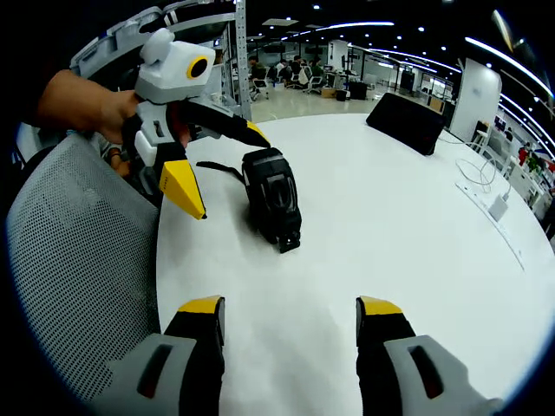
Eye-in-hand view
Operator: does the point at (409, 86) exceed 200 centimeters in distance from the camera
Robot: Yes.
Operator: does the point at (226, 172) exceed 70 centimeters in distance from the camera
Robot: No.
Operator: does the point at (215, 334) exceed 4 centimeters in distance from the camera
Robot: Yes.
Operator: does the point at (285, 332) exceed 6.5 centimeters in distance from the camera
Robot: Yes.
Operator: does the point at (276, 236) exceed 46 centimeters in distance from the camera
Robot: No.
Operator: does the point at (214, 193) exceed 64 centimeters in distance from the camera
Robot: No.
